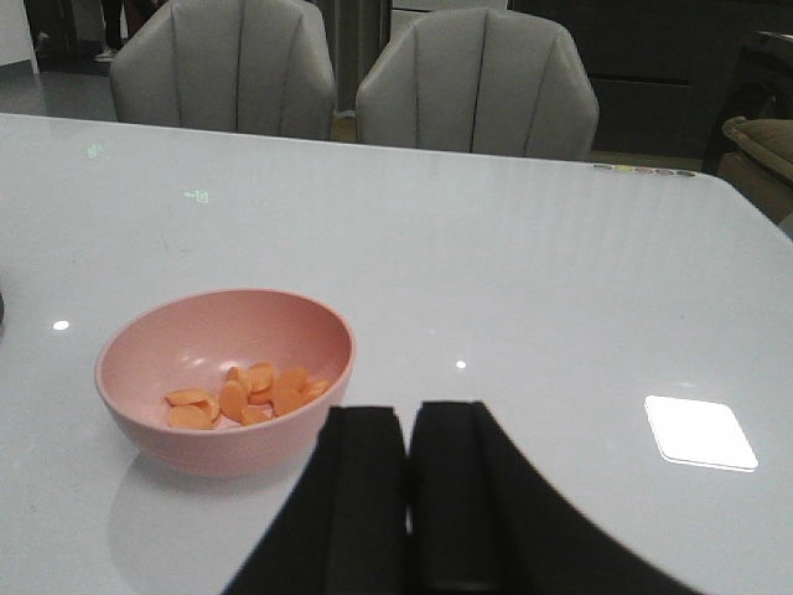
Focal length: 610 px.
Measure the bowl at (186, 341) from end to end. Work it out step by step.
True size ~ 12.2 cm
Edge pixels: (96, 383), (347, 383)
Size in the image = 347 - 96 = 251 px
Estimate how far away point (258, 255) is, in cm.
56.4
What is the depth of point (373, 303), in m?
0.499
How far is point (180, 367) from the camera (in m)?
0.374
